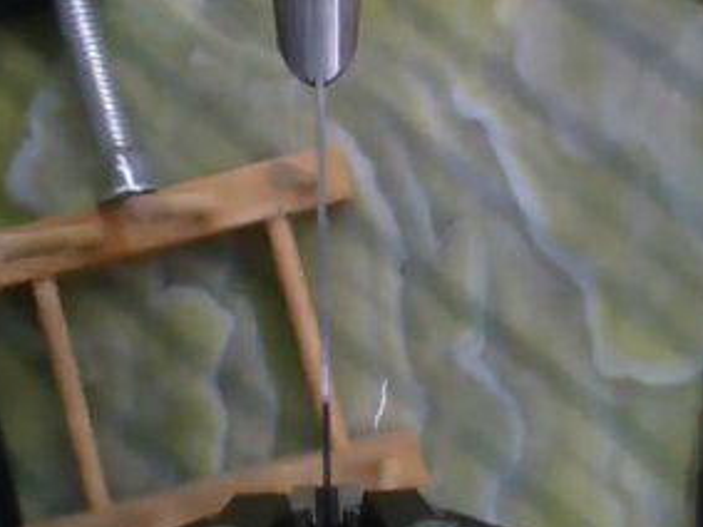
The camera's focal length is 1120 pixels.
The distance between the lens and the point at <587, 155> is 0.428 metres.
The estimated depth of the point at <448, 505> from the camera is 0.435 metres.
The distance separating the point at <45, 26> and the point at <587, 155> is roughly 0.220 metres.
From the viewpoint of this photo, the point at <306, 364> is 0.430 metres away.
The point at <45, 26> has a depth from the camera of 0.445 metres.
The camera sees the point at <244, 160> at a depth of 0.439 metres.
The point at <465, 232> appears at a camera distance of 0.433 metres.
